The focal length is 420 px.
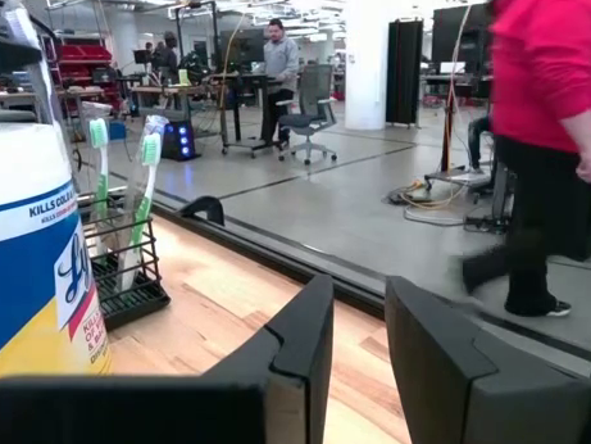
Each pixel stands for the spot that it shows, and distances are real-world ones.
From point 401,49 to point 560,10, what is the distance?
187.01 inches

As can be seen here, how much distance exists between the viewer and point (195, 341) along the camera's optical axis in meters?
0.405

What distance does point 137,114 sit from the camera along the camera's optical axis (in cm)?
574.4

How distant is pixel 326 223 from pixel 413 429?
309.3 centimetres

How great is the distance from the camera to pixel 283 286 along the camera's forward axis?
1.635 ft

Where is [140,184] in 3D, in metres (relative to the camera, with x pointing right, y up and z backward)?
(-0.153, 0.038, -0.420)

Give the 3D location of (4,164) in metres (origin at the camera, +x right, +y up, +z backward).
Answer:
(-0.151, 0.030, -0.224)

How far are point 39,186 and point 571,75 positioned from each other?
5.091 ft

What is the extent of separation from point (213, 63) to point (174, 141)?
3.694ft

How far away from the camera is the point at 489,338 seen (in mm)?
68

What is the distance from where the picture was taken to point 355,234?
2977 mm

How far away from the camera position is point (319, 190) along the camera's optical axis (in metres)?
3.913

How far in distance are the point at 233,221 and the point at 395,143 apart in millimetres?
3206

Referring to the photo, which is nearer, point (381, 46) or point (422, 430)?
point (422, 430)

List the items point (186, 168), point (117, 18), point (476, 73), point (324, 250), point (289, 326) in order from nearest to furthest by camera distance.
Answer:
point (289, 326) < point (324, 250) < point (476, 73) < point (186, 168) < point (117, 18)

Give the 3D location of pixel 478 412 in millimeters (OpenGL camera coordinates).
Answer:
(25, -26, -55)

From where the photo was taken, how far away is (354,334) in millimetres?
411

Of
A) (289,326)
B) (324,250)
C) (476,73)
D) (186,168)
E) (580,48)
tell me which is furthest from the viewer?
(186,168)

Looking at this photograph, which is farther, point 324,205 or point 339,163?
point 339,163

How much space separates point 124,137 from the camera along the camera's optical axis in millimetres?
5285

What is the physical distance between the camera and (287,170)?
4626mm

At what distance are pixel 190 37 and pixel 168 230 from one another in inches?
219.94

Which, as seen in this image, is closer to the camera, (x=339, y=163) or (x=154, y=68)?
(x=339, y=163)
